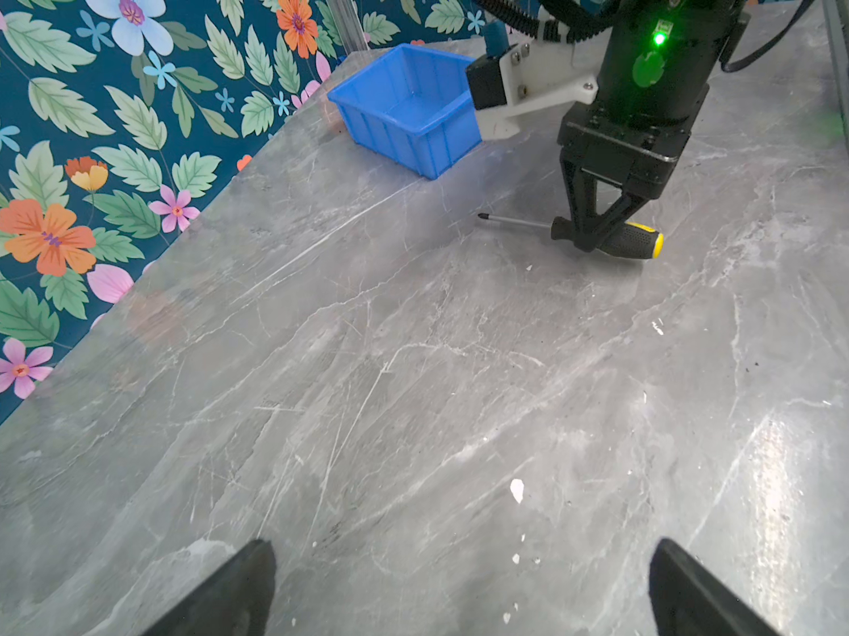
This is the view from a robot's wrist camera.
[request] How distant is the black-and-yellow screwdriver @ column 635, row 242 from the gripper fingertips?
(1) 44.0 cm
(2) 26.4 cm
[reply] (2)
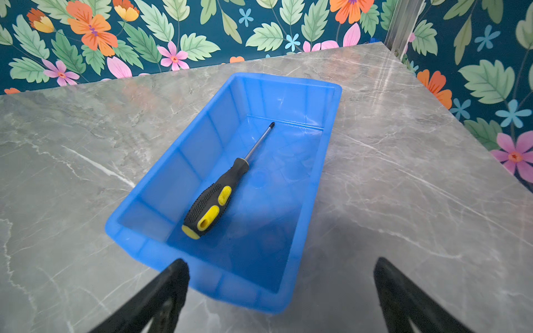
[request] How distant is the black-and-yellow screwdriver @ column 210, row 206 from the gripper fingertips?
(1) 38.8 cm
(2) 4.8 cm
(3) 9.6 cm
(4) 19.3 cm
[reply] (3)
